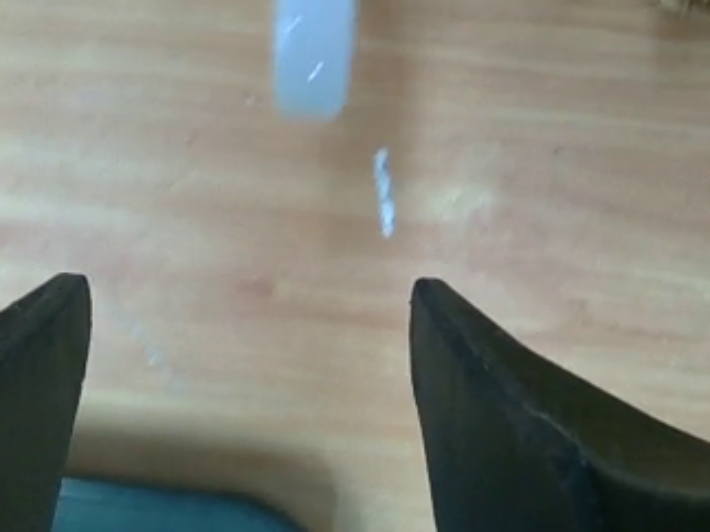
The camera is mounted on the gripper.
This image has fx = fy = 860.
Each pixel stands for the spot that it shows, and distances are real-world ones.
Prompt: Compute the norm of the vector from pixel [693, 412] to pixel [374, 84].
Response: around 14.0 centimeters

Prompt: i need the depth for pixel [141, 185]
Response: around 25.3 centimeters

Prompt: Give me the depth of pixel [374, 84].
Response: around 24.4 centimeters

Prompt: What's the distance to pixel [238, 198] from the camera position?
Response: around 25.4 centimeters

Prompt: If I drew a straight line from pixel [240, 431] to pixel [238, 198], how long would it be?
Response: around 7.6 centimeters

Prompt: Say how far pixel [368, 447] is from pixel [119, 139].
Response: around 12.4 centimeters

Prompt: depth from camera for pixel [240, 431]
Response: around 27.7 centimeters

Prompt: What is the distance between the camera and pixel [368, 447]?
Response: around 27.9 centimeters

